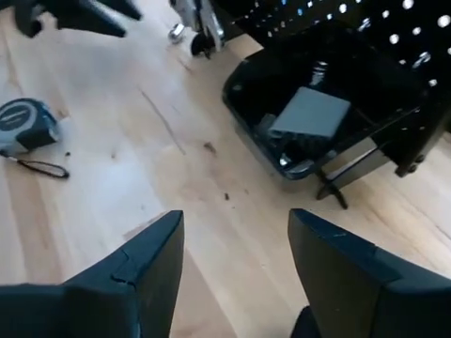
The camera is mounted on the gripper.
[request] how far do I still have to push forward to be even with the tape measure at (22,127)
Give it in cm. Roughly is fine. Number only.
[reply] 22
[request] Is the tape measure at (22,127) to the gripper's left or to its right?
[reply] left
